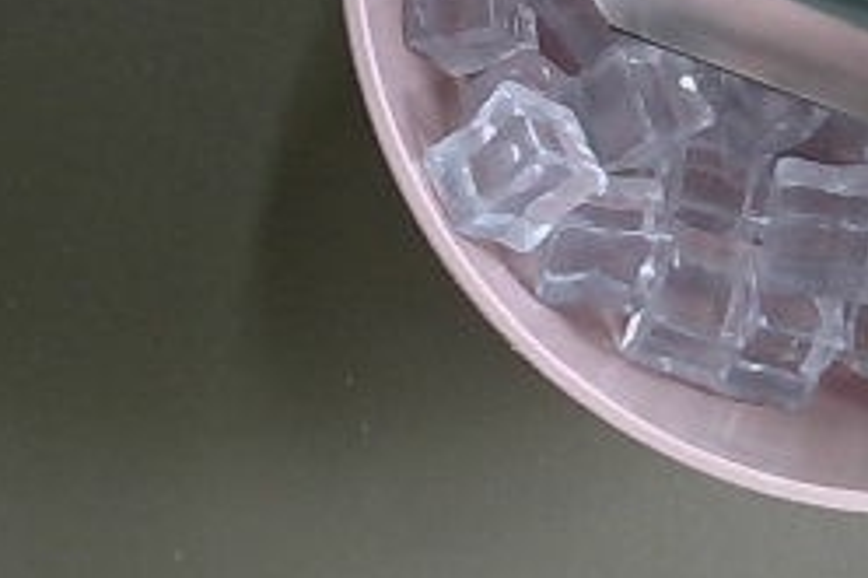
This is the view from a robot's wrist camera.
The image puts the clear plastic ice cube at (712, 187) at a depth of 13 in.
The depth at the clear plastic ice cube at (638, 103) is 12 in.
